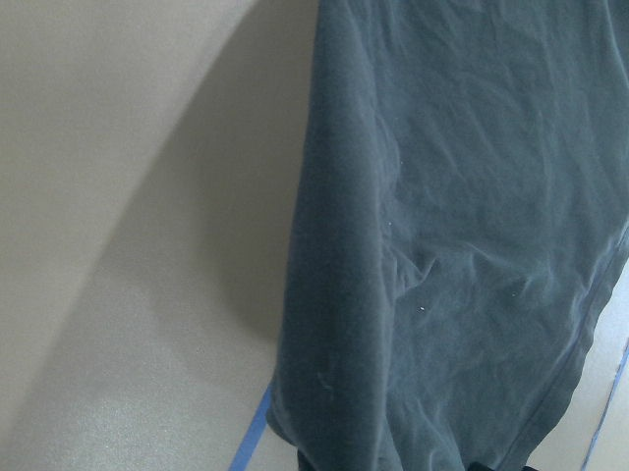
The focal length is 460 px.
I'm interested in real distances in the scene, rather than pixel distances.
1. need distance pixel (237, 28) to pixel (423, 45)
Roughly 118 mm.
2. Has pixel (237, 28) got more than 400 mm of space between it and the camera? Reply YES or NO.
NO
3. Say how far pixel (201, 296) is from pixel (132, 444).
Around 78 mm.
